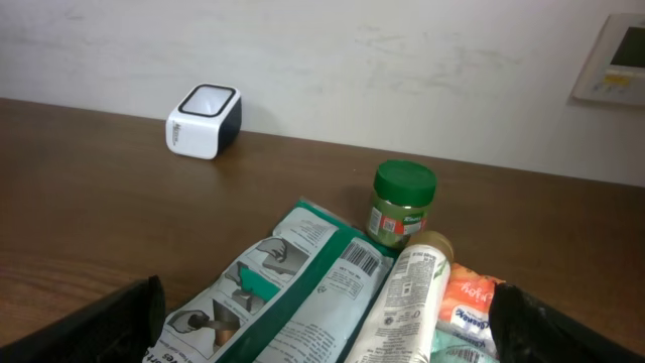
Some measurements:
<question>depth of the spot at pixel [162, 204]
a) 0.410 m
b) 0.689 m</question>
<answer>a)</answer>
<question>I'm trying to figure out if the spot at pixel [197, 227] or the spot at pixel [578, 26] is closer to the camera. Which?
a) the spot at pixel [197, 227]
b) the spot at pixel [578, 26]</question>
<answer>a)</answer>
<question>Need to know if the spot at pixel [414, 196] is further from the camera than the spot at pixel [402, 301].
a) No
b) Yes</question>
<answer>b)</answer>
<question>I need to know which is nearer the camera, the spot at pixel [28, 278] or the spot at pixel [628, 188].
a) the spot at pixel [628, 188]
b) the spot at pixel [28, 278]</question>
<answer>b)</answer>
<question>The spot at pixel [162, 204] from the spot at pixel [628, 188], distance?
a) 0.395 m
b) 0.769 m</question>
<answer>b)</answer>
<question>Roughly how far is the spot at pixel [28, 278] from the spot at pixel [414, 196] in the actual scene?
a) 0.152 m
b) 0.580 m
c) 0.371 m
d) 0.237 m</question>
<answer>c)</answer>
